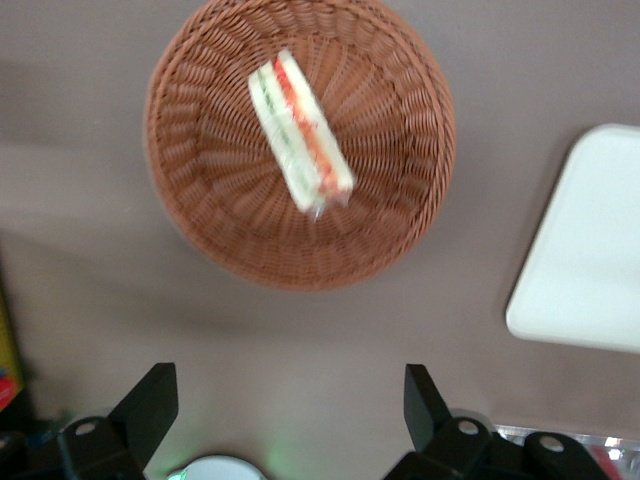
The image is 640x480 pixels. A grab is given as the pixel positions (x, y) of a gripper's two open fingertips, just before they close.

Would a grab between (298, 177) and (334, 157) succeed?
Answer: No

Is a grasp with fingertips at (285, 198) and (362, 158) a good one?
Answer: Yes

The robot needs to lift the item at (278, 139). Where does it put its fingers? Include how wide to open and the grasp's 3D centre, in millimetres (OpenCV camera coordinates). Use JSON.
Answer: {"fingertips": [[285, 189], [346, 144]], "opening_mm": 63, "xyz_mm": [-6, -65, 323]}

